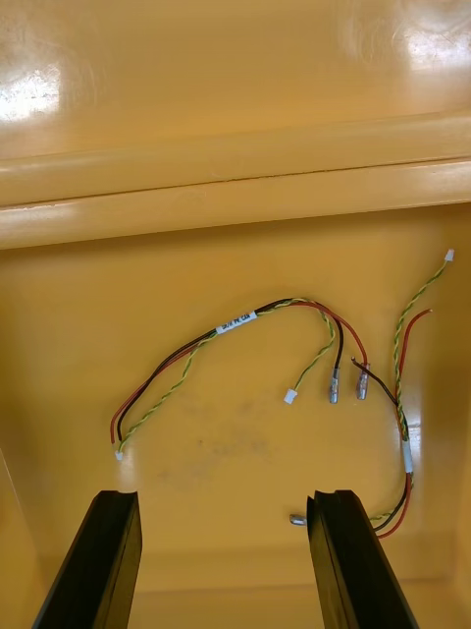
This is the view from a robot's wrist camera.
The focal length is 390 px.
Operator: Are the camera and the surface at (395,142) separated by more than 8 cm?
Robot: Yep
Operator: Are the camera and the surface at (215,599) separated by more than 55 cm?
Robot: Nope
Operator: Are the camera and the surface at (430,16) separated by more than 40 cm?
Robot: Nope
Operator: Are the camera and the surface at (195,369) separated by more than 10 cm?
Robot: Yep
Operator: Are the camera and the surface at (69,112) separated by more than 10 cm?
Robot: Yep
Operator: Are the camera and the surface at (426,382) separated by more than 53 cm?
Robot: Nope
